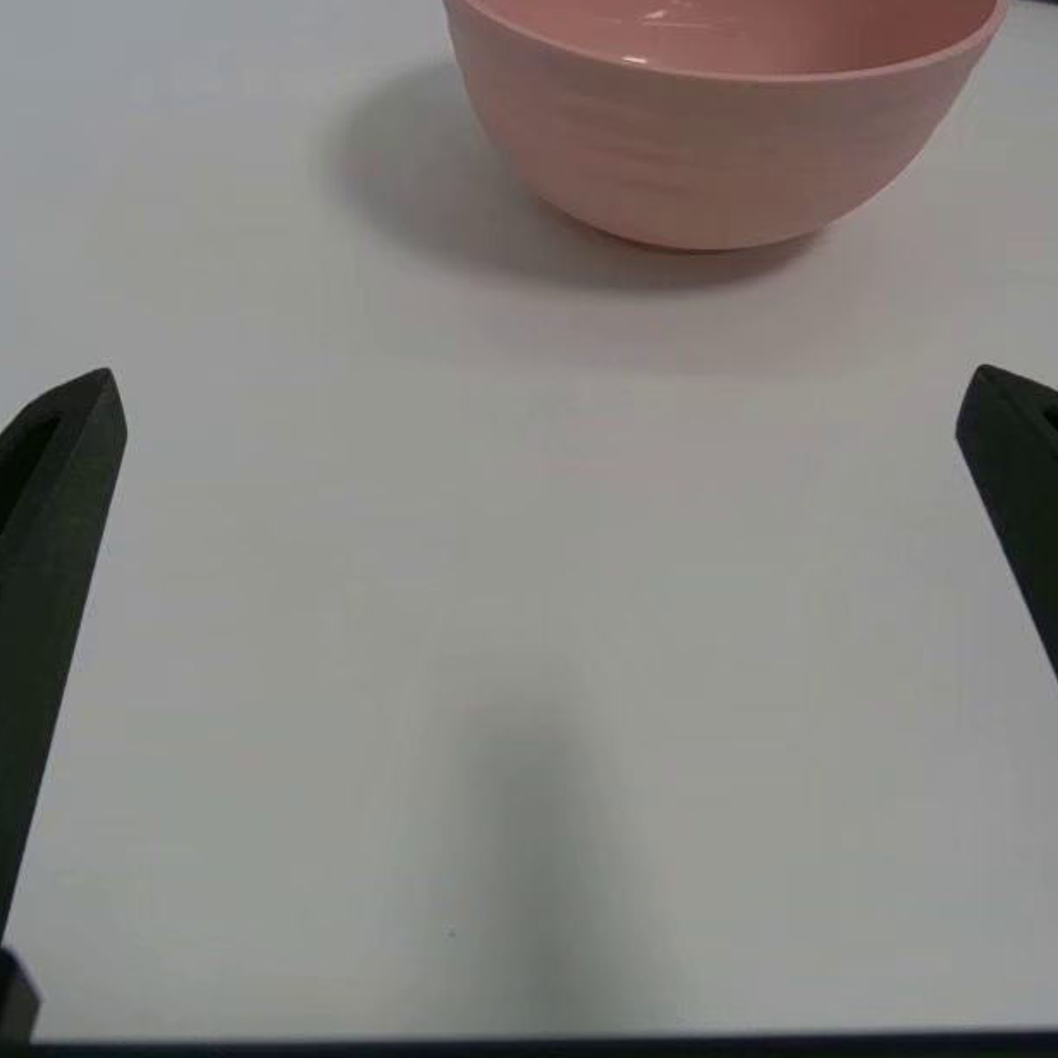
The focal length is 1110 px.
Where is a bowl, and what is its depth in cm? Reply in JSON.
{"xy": [726, 23], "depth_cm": 36.0}
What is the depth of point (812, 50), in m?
0.350
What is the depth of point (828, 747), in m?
0.204
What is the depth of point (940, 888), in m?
0.185
